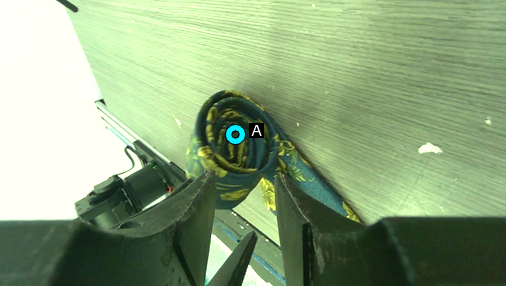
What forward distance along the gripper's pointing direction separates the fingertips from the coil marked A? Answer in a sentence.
Along the tool axis, the coil marked A sits beyond the tool tip by 48 mm.
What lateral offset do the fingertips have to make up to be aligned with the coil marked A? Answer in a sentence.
The lateral shift required before the jaws line up with the coil marked A is 7 mm to the left.
